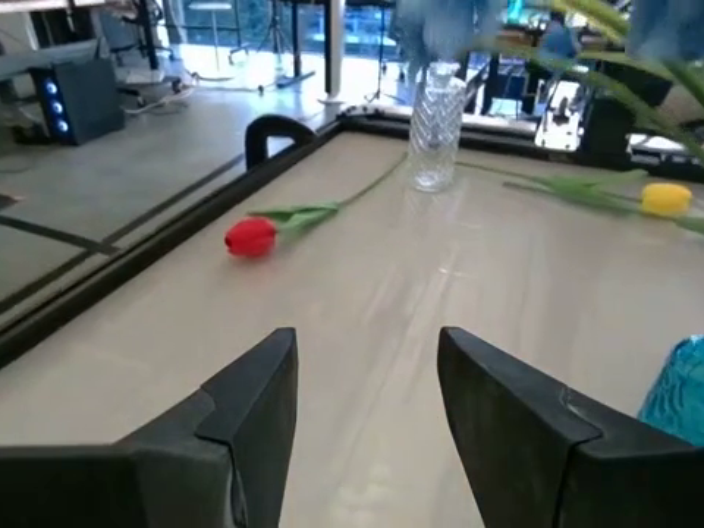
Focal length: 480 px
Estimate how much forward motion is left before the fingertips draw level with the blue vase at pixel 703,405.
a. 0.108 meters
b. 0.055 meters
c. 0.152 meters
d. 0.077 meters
d. 0.077 meters
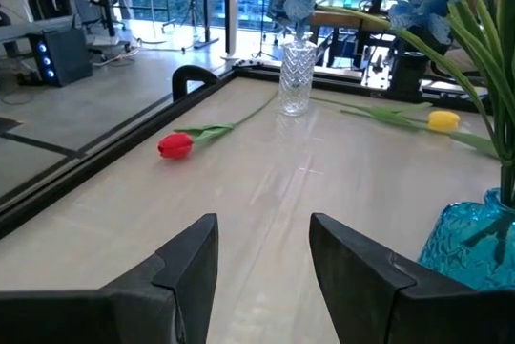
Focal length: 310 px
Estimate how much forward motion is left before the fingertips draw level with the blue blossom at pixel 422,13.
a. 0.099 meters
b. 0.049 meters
a. 0.099 meters
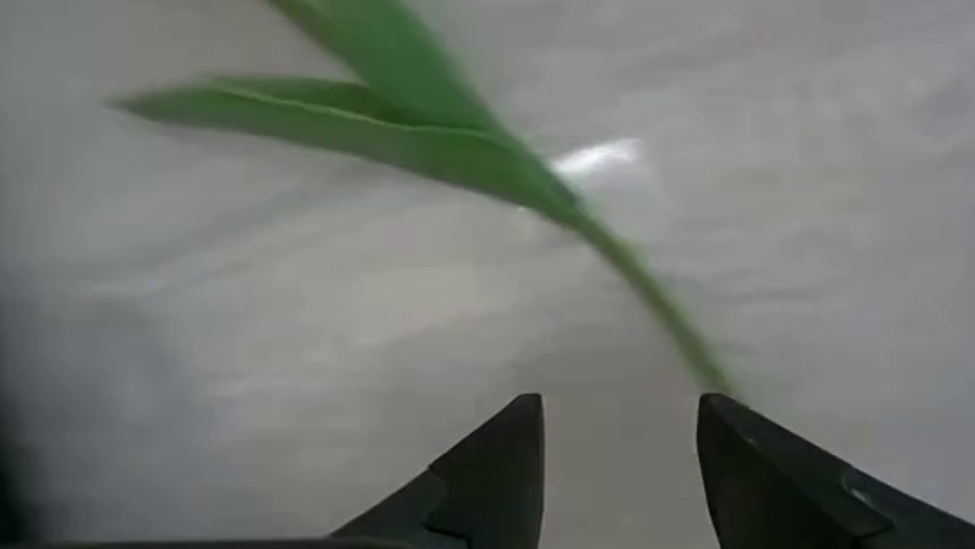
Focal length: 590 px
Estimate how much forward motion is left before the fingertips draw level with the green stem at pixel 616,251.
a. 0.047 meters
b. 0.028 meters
a. 0.047 meters
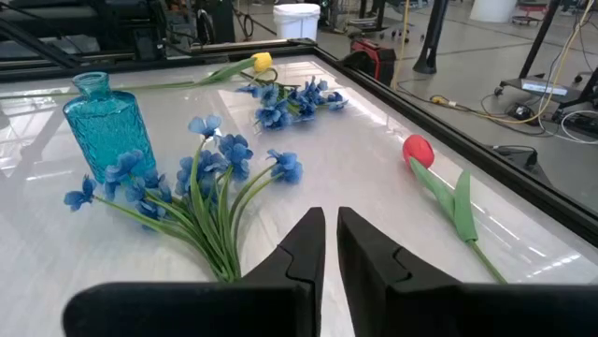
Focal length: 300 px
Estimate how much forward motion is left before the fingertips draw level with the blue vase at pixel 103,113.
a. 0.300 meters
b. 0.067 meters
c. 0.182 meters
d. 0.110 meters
c. 0.182 meters
